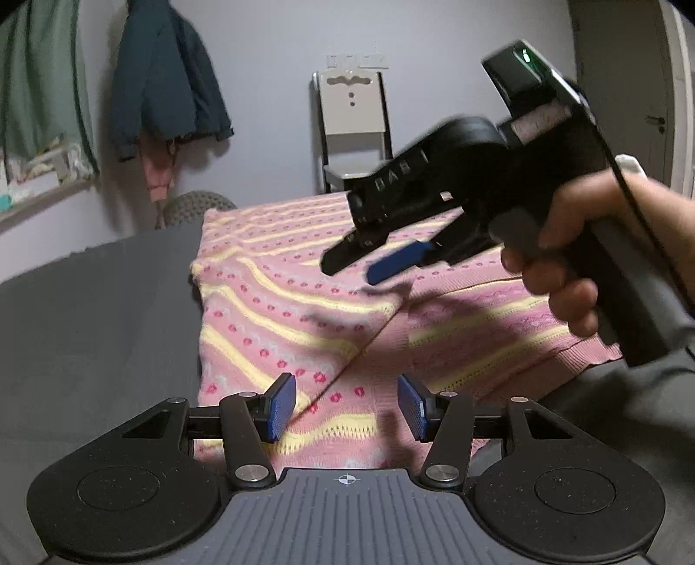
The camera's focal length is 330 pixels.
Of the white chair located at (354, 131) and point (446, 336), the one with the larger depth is the white chair located at (354, 131).
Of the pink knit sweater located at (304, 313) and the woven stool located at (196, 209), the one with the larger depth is the woven stool.
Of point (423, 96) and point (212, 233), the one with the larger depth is point (423, 96).
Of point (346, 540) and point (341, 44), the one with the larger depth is point (341, 44).
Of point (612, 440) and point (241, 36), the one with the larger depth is point (241, 36).
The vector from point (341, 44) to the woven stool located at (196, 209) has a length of 115 cm.
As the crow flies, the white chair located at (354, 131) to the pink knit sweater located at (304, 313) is 150 cm.
